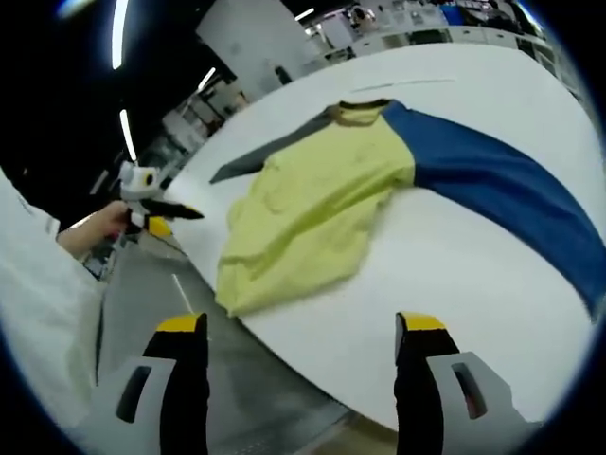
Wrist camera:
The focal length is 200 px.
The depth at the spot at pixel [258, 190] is 34 centimetres.
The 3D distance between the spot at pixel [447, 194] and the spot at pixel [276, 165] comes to 30 centimetres.
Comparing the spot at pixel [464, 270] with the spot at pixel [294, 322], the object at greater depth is the spot at pixel [294, 322].
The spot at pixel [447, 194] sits 16 centimetres from the camera.
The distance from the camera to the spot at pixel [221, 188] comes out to 53 centimetres.
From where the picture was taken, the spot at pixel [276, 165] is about 37 centimetres away.
